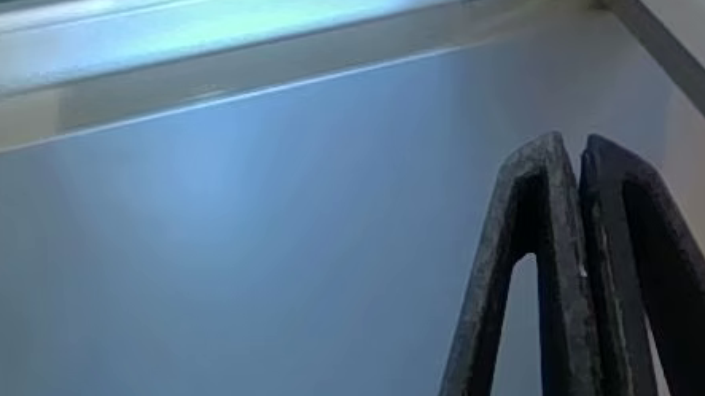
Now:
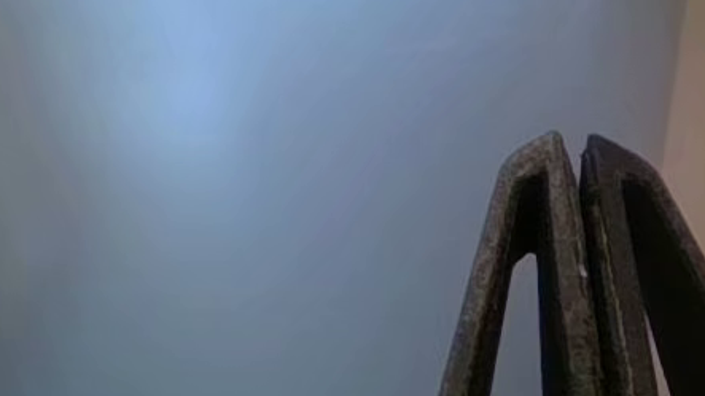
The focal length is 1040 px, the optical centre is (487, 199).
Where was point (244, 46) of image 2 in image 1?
[271, 219]
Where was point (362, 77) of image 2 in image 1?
[375, 234]
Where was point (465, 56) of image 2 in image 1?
[467, 209]
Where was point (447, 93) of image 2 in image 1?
[452, 240]
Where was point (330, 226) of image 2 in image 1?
[349, 359]
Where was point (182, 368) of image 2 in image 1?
out of view
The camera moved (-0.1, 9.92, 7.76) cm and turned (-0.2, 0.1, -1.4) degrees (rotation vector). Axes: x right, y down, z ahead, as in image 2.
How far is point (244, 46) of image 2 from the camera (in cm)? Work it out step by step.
In image 1: (271, 219)
Lens distortion: small
Without the rotation = (271, 219) rotated by (0.2, -0.1, 1.4) degrees = (269, 210)
Disparity in y = 210 - 46 = 164 px
Pixels from centre = 210 - 199 = 11 px
Depth = (focal length * move down - pixels from centre * move ahead) / disparity = (1040 * 9.92 - 11 * 7.76) / 164 = (10316.8 - 85.36) / 164 = 10231.44 / 164 = 62.4 cm
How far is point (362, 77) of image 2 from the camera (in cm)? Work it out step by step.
In image 1: (375, 234)
Lens distortion: small
Without the rotation = (375, 234) rotated by (0.2, -0.1, 1.4) degrees = (372, 228)
Disparity in y = 228 - 77 = 151 px
Pixels from centre = 228 - 199 = 29 px
Depth = (focal length * move down - pixels from centre * move ahead) / disparity = (1040 * 9.92 - 29 * 7.76) / 151 = (10316.8 - 225.04) / 151 = 10091.76 / 151 = 66.8 cm
